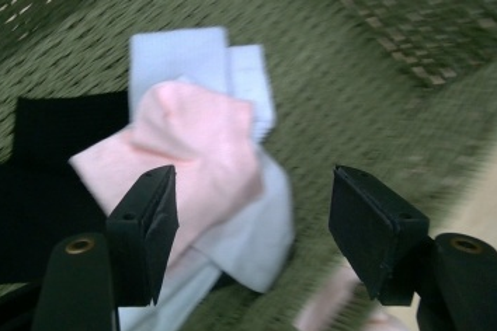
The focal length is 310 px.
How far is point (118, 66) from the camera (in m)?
0.225
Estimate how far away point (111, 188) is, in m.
0.168
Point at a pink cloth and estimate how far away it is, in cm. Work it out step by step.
Pixel: (188, 133)
Endpoints: (138, 113), (228, 216)
Apparent size = sqrt((228 - 138)**2 + (216 - 113)**2) = 137 px
True size ~ 8.4 cm
Distance = focal length * true size / apparent size = 310 * 8.4 / 137 = 19.0 cm
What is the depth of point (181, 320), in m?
0.187
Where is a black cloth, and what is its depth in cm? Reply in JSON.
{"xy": [6, 208], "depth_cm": 18.2}
